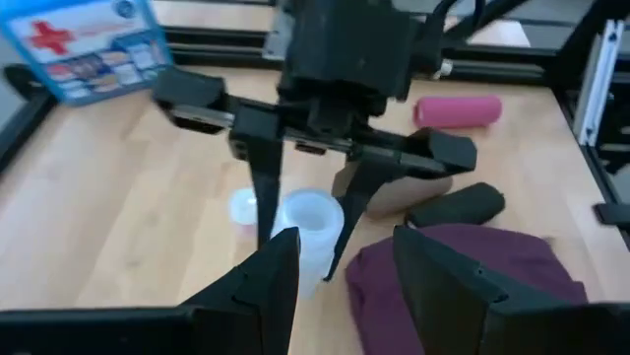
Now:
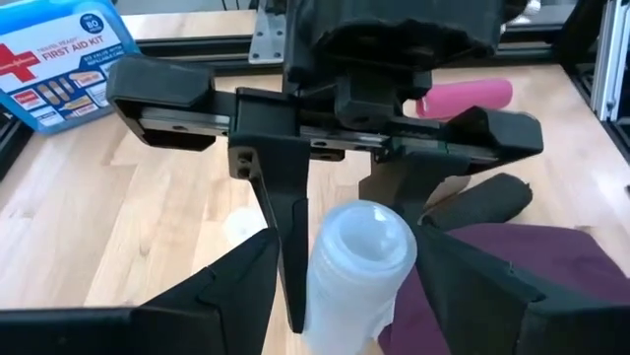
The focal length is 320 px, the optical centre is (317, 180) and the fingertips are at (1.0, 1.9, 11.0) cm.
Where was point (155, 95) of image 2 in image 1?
[183, 98]
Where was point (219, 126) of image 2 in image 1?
[226, 121]
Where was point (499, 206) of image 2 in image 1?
[475, 210]
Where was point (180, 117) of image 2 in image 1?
[199, 112]
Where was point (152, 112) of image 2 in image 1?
[180, 106]
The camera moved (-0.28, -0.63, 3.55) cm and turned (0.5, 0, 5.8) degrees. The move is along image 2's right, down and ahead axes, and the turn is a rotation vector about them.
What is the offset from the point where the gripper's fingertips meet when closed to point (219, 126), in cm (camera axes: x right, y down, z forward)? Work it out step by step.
Same point in image 1: (226, 121)
Lens distortion: small
Corrected for the turn = (226, 121) rotated by (-0.5, 0, -5.8) degrees = (221, 133)
Shift in y = 133 − 126 = 7 px, too small to triangulate
Estimated depth ≈ 12.3 cm
Right of the camera = (x − centre x) × depth / focal length = (219 − 317) × 12.3 / 320 = -3.8 cm
Down from the camera = (y − centre y) × depth / focal length = (126 − 180) × 12.3 / 320 = -2.1 cm
Offset = (right, down, depth) − fingertips = (-3.8, -2.1, 12.3) − (1.0, 1.9, 11.0) = (-4.8, -4.0, 1.3) cm
Between the fingers? no
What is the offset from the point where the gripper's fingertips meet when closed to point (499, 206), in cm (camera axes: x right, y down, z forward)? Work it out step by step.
Same point in image 1: (475, 210)
Lens distortion: small
Corrected for the turn = (475, 210) rotated by (-0.5, 0, -5.8) degrees = (477, 197)
Shift in x = 477 − 499 = -22 px
Pixels from centre = 477 − 317 = 160 px
Depth = (focal length × move right − pixels from centre × move ahead) / shift = (320 × (-0.28) − 160 × 3.55) / (-22) = (-89.6 − 568) / (-22) = -657.6 / (-22) = 29.9 cm
Right of the camera ≈ 17.2 cm
Down from the camera ≈ 2.5 cm
Offset = (right, down, depth) − fingertips = (17.2, 2.5, 29.9) − (1.0, 1.9, 11.0) = (16.2, 0.6, 18.9) cm
Between the fingers? no
